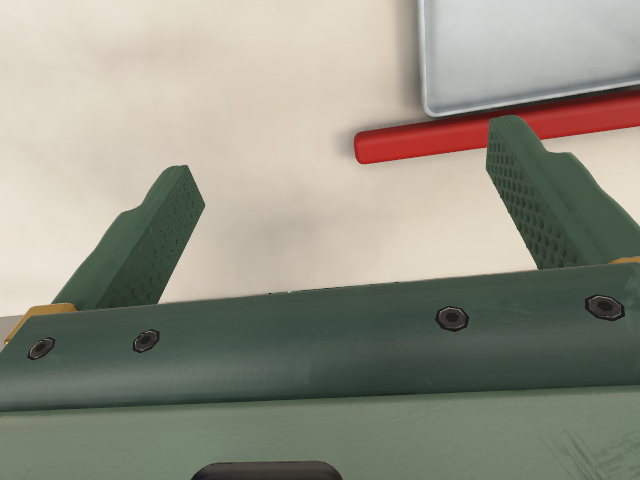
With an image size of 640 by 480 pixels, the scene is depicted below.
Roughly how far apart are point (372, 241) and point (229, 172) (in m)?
0.137

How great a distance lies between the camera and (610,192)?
0.308 m

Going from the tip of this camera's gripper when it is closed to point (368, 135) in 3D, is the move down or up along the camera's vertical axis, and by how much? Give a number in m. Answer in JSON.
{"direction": "up", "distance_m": 0.045}

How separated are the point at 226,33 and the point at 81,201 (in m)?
0.201

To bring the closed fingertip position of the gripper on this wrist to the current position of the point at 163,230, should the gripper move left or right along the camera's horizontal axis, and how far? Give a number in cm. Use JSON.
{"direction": "left", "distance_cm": 5.7}

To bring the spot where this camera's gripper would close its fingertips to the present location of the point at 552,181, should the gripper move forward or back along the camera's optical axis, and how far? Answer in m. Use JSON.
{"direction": "back", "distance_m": 0.050}

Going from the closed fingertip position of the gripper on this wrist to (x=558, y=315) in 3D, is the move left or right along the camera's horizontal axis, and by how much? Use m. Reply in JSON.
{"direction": "right", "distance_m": 0.029}

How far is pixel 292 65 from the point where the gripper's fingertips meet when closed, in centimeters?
14.5

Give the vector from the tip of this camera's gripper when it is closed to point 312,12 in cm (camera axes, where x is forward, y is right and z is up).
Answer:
(9.2, -1.0, 11.1)

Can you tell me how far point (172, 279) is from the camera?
40.2cm

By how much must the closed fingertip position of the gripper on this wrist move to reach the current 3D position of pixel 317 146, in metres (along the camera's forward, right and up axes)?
(0.148, -0.007, 0.043)

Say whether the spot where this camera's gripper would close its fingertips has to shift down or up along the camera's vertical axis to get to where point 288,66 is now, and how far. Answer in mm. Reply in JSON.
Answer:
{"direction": "up", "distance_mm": 88}

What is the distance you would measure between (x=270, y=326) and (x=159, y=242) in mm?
77

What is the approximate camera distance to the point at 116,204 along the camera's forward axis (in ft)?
1.132

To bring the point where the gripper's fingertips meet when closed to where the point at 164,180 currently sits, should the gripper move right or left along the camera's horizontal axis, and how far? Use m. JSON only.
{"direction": "left", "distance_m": 0.062}

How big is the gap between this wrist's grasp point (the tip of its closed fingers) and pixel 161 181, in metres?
0.063

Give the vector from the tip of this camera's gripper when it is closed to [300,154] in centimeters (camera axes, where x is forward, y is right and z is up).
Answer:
(15.4, -2.0, 3.8)

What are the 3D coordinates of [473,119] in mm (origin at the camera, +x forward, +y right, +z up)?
(265, 103, 81)

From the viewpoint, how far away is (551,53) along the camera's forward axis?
0.246m

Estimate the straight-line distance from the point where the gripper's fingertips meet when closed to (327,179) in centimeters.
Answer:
16.7
